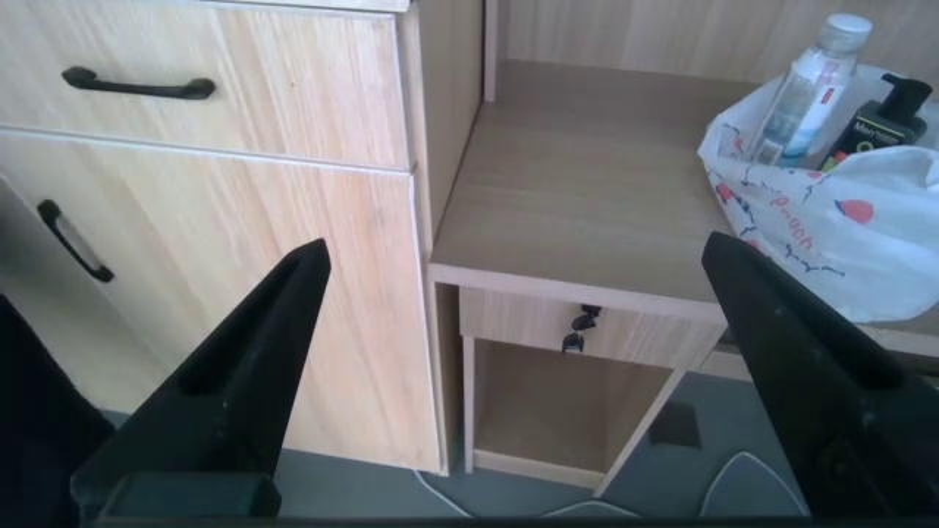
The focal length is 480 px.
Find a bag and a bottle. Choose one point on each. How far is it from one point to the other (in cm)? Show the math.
Bag: pixel (842, 225), depth ≈ 40.6 cm
Bottle: pixel (819, 75), depth ≈ 44.9 cm
Gap across the image ≈ 14.6 cm
Depth gap = 44.9 − 40.6 = 4.3 cm
Total distance = √(gap across the image² + depth gap²) = √(14.6² + 4.3²) = 15.2 cm
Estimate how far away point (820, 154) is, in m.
0.56
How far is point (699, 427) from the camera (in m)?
1.07
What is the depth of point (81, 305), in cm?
68.7
